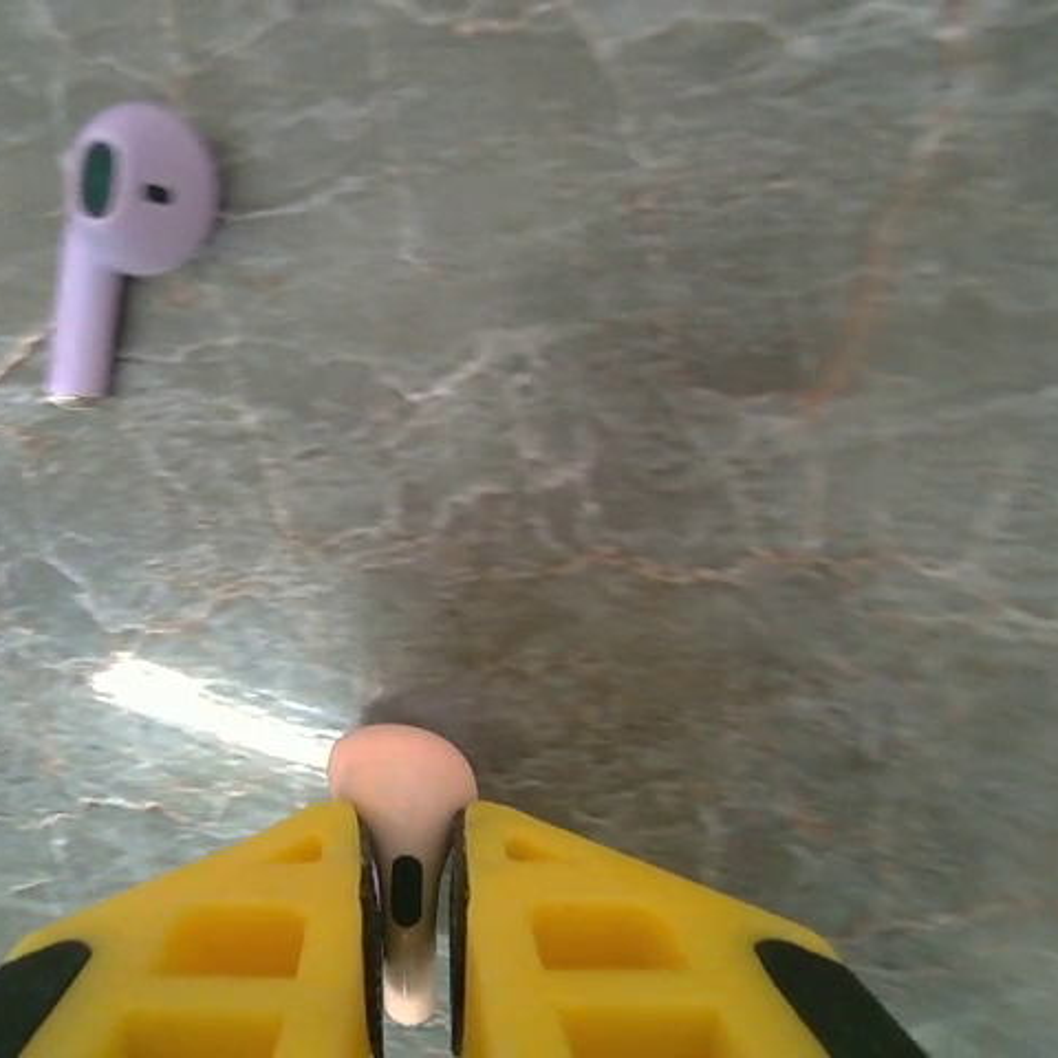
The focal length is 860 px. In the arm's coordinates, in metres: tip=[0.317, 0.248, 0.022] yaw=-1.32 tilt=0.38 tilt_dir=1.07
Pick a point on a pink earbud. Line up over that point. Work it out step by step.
Pink earbud: pixel (402, 790)
Where the gripper would land: (422, 845)
Offset right in the image: about -0.002 m
Offset up in the image: about 0.007 m
Image right, in the arm's axes = (cos(yaw), sin(yaw)) = (cos(-1.32), sin(-1.32)) = (0.248, -0.969)
Image up, in the arm's axes = (-sin(yaw), cos(yaw)) = (0.969, 0.248)
Move = offset right * image right + offset up * image up = -0.002 * (0.248, -0.969) + 0.007 * (0.969, 0.248) = (0.006, 0.004) m
Target = tip + move = (0.317, 0.248) + (0.006, 0.004) = (0.323, 0.252) m
Distance to move = sqrt(0.006^2 + 0.004^2) = 0.007 m
Lined up before the move (within 0.02 m)? 0.007 < 0.02, so yes
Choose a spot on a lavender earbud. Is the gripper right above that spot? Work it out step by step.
Lavender earbud: pixel (124, 221)
Where the gripper would land: (422, 845)
Offset right in the image: about -0.026 m
Offset up in the image: about 0.064 m
Image right, in the arm's axes = (cos(yaw), sin(yaw)) = (cos(-1.32), sin(-1.32)) = (0.248, -0.969)
Image up, in the arm's axes = (-sin(yaw), cos(yaw)) = (0.969, 0.248)
Move = offset right * image right + offset up * image up = -0.026 * (0.248, -0.969) + 0.064 * (0.969, 0.248) = (0.056, 0.041) m
Target = tip + move = (0.317, 0.248) + (0.056, 0.041) = (0.373, 0.289) m
Distance to move = sqrt(0.056^2 + 0.041^2) = 0.069 m
Lined up (within 0.02 m)? 0.069 >= 0.02, so no
